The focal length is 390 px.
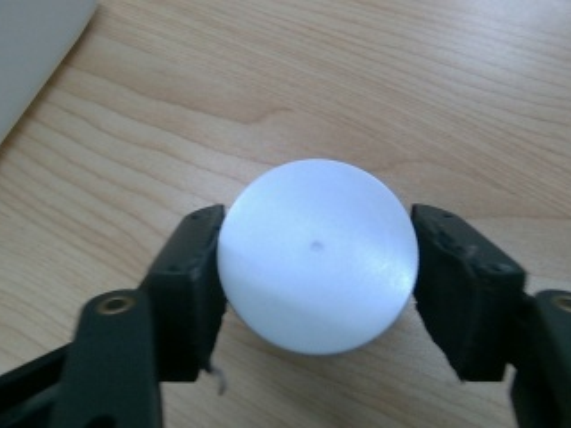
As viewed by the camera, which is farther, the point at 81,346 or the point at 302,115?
the point at 302,115

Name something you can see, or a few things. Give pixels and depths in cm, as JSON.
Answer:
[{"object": "white ball", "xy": [318, 257], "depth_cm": 6.8}]

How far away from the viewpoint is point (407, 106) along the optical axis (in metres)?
0.149

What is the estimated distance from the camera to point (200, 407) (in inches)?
4.62

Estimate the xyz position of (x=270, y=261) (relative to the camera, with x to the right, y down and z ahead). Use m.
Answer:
(-0.003, 0.008, 0.069)

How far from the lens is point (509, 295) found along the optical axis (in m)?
0.067

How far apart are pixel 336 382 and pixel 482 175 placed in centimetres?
8.8

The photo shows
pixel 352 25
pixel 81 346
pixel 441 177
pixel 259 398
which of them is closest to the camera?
pixel 81 346

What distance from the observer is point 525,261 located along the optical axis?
0.417 ft

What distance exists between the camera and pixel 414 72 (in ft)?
0.506

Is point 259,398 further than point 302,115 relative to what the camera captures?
No

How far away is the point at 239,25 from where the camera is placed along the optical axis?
167 millimetres

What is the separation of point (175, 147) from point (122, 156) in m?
0.021

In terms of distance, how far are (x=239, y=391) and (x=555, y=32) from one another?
0.603 ft

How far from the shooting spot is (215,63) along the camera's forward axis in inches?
6.33

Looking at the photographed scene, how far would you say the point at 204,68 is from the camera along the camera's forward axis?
0.525 feet

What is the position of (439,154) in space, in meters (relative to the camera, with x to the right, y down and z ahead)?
(0.057, -0.022, 0.142)

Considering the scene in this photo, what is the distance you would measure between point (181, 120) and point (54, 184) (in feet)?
0.175
